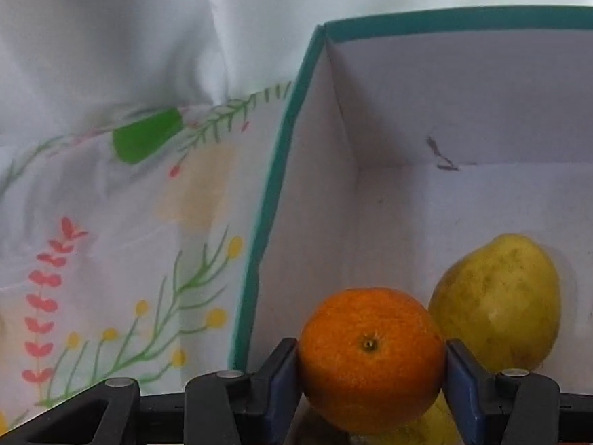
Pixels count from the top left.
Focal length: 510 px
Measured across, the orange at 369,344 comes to 3.9 cm.
